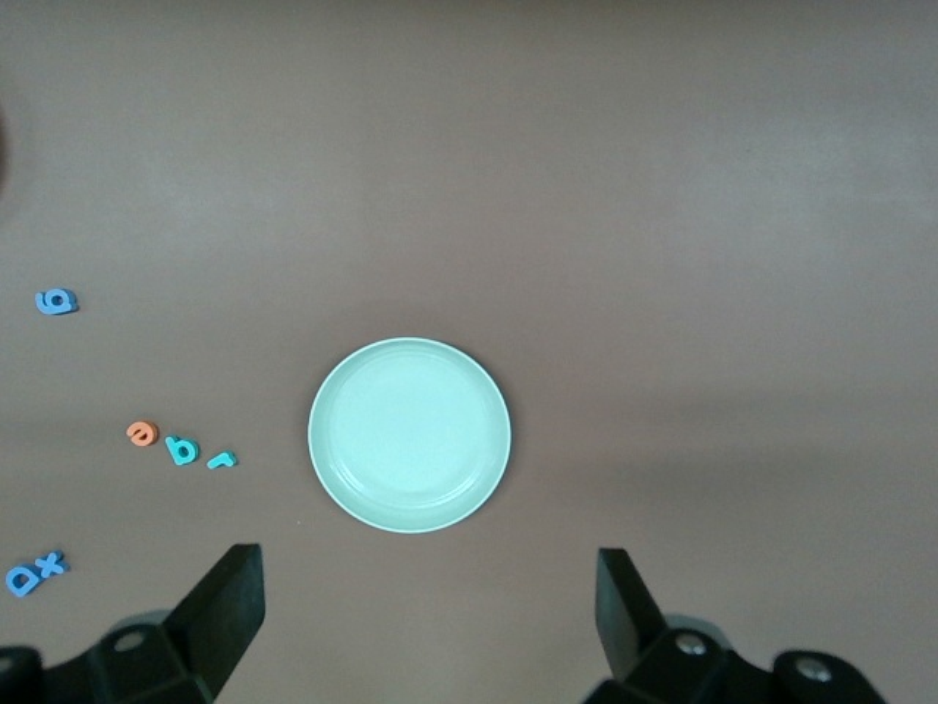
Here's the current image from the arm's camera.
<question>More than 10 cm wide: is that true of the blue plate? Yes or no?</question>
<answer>Yes.</answer>
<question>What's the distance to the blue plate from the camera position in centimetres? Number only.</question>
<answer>57.2</answer>
